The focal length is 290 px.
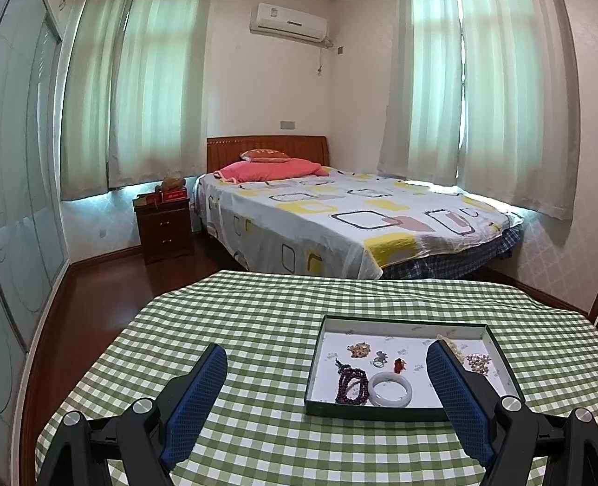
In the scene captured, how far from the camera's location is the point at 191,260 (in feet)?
7.121

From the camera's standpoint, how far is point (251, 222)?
1407 mm

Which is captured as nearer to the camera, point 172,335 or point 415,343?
point 415,343

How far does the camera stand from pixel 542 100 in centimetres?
111.3

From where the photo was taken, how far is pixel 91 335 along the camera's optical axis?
121.5 cm

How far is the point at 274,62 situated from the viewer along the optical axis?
8.377 feet

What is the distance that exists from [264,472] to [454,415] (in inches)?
11.60

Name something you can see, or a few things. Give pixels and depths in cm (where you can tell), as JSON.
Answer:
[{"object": "shallow dark-rimmed tray", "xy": [373, 411], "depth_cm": 31.2}, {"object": "white bangle", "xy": [390, 390]}, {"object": "table", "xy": [324, 480], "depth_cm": 24.1}]

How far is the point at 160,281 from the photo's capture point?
1824 millimetres

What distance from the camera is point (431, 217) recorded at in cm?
118.5

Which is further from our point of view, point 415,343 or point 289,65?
point 289,65

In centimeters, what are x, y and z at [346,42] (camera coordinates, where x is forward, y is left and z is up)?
(251.7, -44.1, 221.0)

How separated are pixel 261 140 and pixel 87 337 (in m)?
2.257

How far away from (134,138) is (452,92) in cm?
249.4

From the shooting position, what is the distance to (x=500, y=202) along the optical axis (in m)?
1.573

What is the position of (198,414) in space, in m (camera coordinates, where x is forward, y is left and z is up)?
(0.081, 0.037, -0.058)

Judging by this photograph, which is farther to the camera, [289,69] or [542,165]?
[289,69]

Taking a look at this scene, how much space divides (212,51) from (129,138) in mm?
1119
